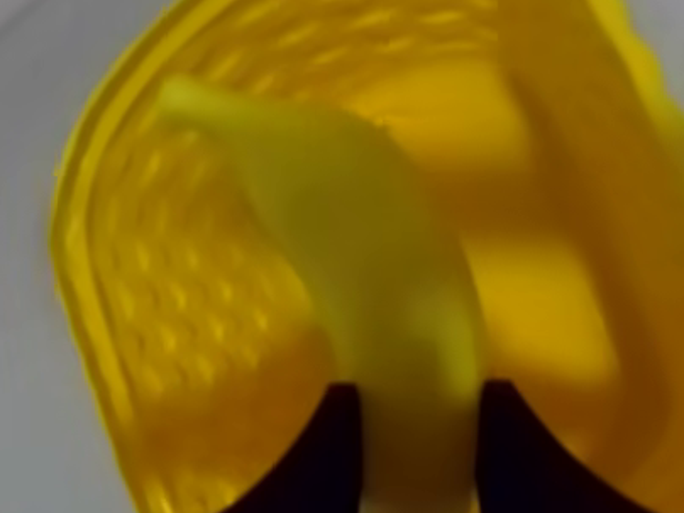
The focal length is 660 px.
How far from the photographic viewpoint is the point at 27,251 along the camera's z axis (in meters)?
0.379

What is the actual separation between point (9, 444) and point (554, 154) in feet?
1.238

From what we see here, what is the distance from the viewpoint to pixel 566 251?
0.809ft

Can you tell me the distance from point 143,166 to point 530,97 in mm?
150

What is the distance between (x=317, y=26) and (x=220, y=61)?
1.45 inches

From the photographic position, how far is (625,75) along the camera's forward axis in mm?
137

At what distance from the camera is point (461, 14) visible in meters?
0.223

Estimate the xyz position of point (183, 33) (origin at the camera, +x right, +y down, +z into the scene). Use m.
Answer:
(-0.053, -0.074, 0.204)

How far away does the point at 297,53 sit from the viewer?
237 millimetres

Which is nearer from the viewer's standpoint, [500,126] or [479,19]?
[479,19]

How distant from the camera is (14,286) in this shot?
0.384 m

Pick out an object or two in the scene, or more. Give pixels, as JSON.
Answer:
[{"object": "yellow banana", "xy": [349, 214]}, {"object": "yellow basket", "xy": [656, 214]}]

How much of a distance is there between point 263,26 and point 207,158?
0.058 m

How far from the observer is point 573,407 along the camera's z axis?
0.810 ft

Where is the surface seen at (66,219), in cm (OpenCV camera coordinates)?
(-9.7, -1.4, 21.5)

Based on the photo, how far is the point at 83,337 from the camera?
0.685ft

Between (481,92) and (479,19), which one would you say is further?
(481,92)

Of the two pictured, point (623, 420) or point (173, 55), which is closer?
point (173, 55)
